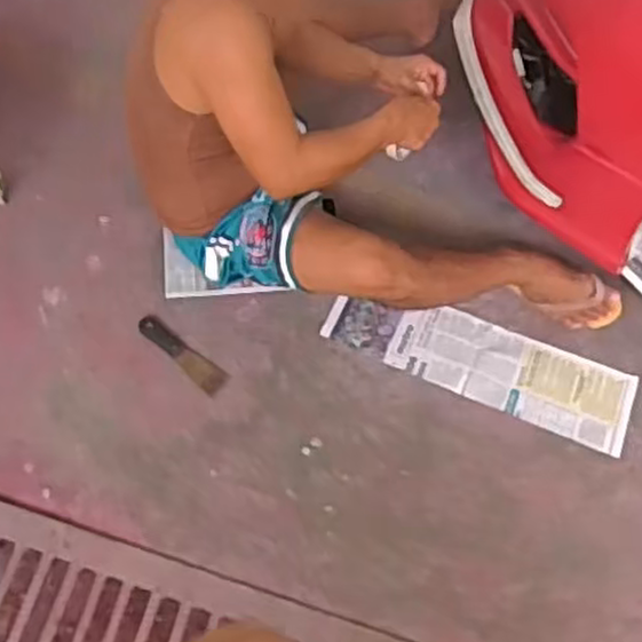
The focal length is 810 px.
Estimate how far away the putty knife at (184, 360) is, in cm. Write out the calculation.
Opposite edges: (140, 318), (222, 388)
Real size parallel to the image plane ≈ 19.6 cm
Apparent size = √((222 − 140)² + (388 − 318)²) = 108 px
Distance = focal length × real size ÷ apparent size = 810 × 19.6 ÷ 108 = 147.0 cm
